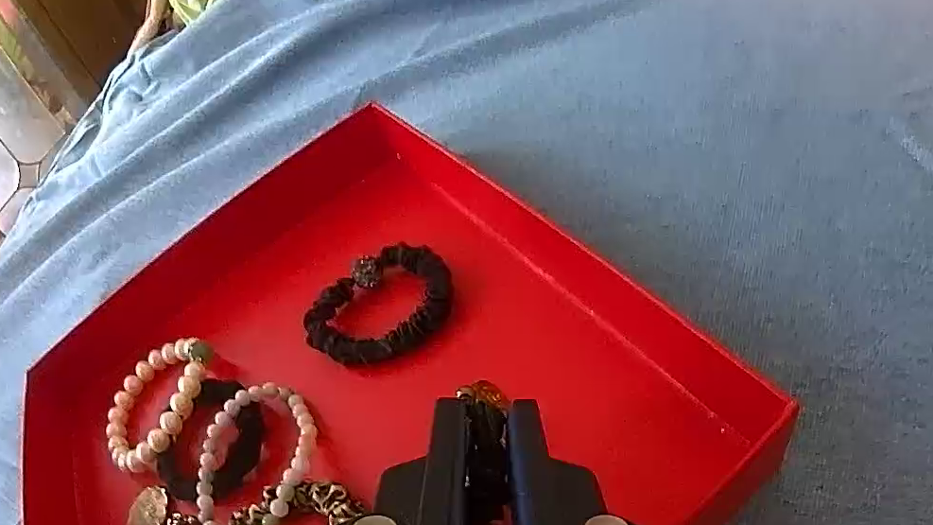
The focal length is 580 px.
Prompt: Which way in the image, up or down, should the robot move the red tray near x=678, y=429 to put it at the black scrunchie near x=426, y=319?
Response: up

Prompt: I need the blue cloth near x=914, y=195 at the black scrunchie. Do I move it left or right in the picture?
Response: left

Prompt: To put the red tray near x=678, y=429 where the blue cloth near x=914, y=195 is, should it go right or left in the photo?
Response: right

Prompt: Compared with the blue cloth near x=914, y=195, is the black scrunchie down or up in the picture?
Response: down

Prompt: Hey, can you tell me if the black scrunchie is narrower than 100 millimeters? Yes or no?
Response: yes

